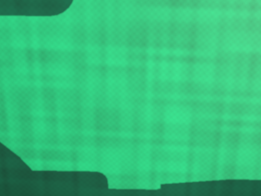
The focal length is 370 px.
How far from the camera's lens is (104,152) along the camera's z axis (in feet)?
0.345

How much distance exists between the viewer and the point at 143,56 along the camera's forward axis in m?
0.093

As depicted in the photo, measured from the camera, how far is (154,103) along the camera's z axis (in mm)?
97

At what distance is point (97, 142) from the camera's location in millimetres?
104
